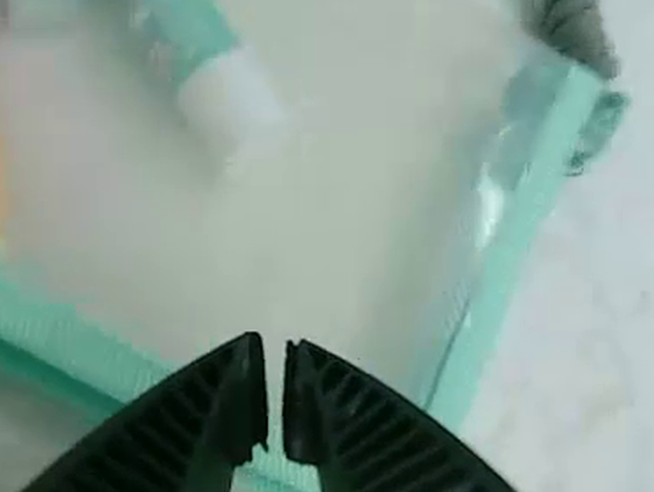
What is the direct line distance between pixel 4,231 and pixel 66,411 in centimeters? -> Roughly 4.2 centimetres
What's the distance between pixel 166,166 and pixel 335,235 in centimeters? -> Roughly 4.5 centimetres
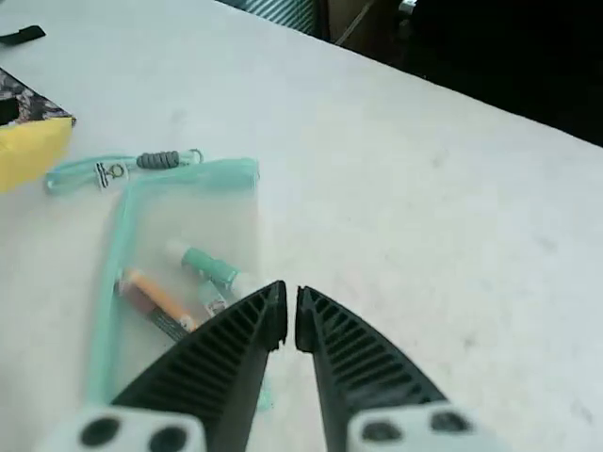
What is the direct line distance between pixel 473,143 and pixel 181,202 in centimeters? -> Roughly 28.4 centimetres
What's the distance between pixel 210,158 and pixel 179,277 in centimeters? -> Roughly 12.5 centimetres
